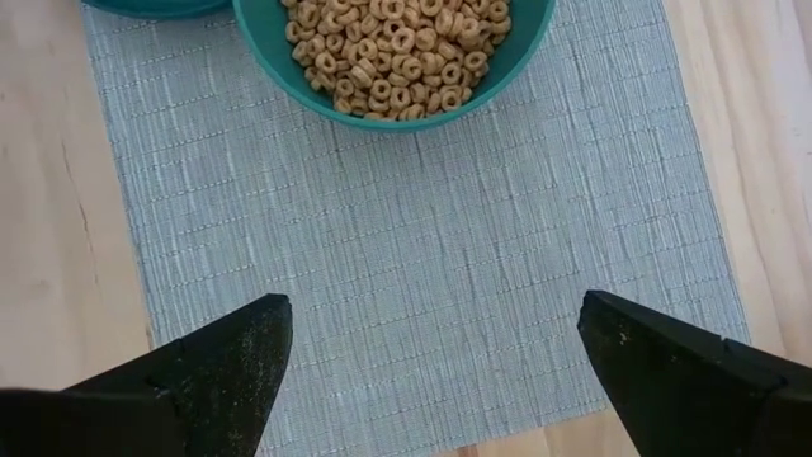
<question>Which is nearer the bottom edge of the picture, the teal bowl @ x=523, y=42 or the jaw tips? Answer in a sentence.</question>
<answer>The jaw tips are nearer the bottom of the picture than the teal bowl @ x=523, y=42.</answer>
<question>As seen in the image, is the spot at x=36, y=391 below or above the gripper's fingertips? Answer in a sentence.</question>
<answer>In the image, the spot at x=36, y=391 is below the gripper's fingertips.</answer>
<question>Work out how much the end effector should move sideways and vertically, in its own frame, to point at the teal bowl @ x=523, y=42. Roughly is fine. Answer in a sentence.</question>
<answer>The alignment correction needed for the teal bowl @ x=523, y=42 in the gripper frame is 5 centimetres right and 7 centimetres up.</answer>
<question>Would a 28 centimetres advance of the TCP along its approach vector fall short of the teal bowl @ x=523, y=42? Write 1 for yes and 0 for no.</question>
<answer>0</answer>
